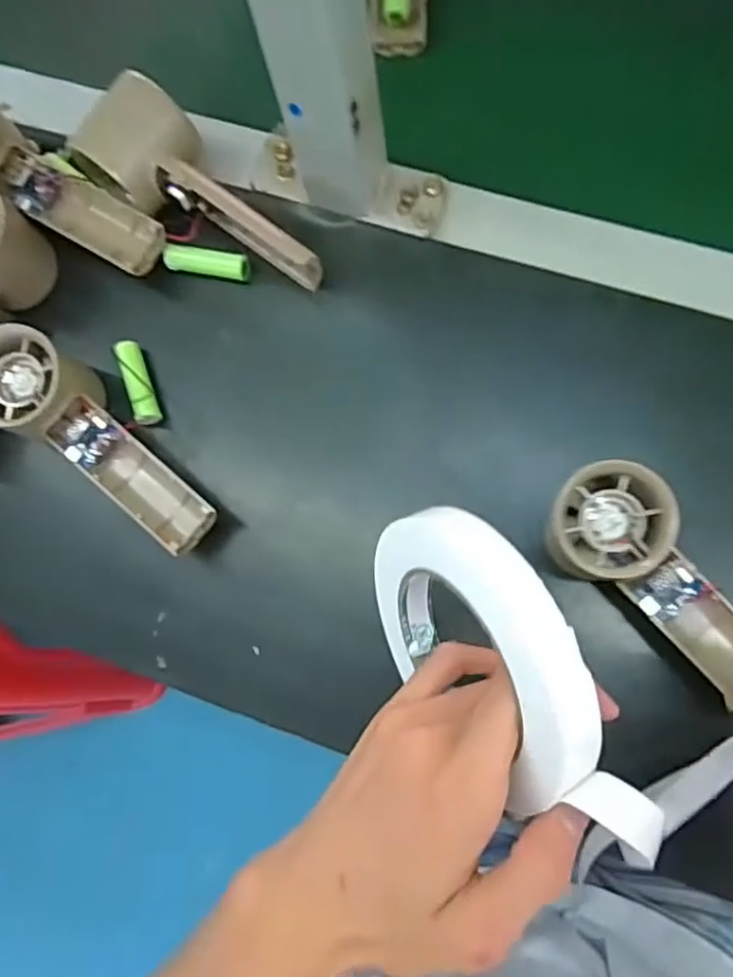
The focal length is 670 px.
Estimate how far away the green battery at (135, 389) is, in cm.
40.6
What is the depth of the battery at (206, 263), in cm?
40.7
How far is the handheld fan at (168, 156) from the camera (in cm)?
39.0
